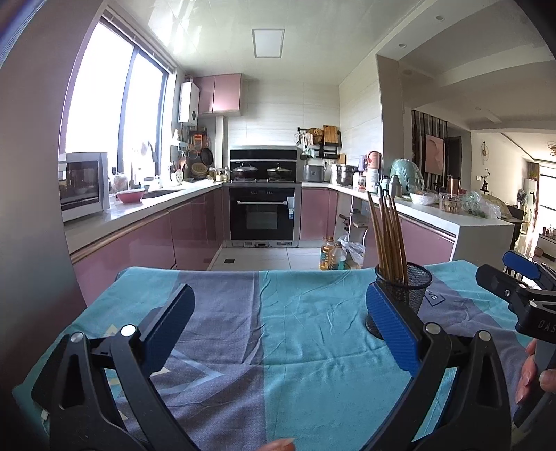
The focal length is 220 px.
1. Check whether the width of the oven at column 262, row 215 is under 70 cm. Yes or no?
No.
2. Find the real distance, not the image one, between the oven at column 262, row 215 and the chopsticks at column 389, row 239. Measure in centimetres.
Approximately 220 cm.
